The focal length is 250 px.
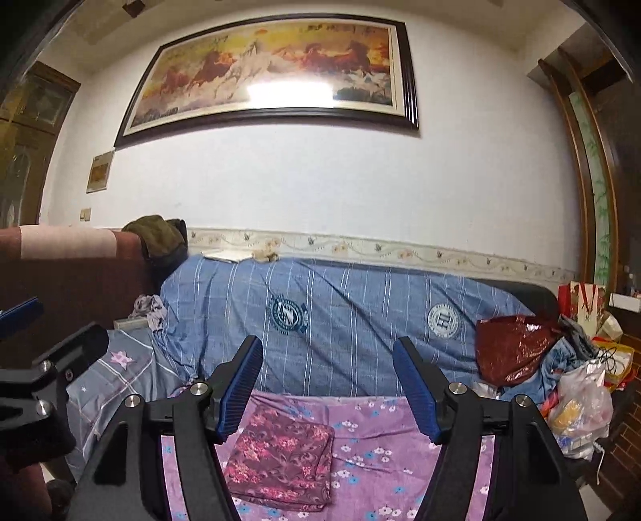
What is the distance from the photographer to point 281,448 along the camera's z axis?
1.434 feet

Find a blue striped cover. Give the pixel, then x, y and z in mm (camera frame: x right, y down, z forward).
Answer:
[341, 320], at (52, 152, 789)

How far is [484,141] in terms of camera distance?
101.2 centimetres

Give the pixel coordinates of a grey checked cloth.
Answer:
(116, 372)

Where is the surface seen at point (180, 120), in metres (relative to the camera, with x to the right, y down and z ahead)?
(-0.825, -0.874, 1.015)

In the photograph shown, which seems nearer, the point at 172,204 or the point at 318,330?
the point at 318,330

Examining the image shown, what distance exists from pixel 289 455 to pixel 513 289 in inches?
43.80

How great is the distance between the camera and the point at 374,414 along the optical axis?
0.655 metres

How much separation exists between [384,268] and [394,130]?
2.290 ft

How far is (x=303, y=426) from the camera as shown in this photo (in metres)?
0.529

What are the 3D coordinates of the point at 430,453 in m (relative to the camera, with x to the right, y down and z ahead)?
(0.265, 0.449, 0.451)

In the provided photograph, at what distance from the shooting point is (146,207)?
42.25 inches

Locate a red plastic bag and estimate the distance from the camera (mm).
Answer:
[513, 348], 617 mm

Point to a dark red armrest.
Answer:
[72,272]

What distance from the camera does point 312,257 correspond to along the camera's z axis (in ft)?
3.493

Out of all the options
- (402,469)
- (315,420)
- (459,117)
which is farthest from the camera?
(459,117)

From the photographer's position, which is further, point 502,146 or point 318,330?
point 502,146

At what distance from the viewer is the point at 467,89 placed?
0.985 meters

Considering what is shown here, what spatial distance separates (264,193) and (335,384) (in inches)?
33.54

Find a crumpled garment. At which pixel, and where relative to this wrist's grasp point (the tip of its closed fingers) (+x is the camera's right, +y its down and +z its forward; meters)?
(150, 308), offset (-0.719, 0.106, 0.693)

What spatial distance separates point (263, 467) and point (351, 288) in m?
0.613

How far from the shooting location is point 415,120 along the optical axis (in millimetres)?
994
